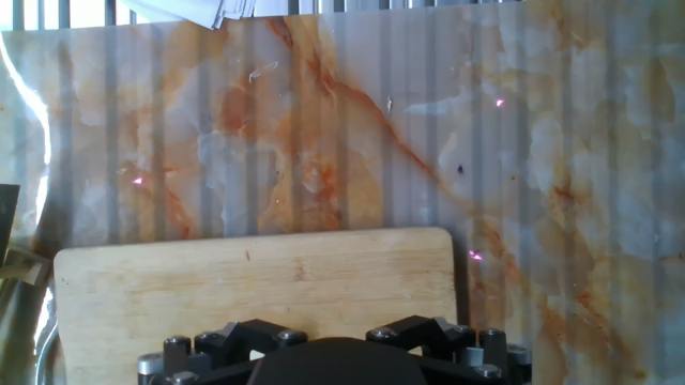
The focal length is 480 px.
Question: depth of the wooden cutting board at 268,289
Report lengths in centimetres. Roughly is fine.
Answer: That's 41 cm.

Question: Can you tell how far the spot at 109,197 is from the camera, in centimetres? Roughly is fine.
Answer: It's roughly 42 cm from the lens.

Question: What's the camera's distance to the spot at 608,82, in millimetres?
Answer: I'd estimate 430 mm.

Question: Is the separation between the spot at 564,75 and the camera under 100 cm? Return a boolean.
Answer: true

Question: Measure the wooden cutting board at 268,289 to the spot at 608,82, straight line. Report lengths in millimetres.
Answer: About 347 mm, straight-line.

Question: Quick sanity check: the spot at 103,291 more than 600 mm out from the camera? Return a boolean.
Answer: false

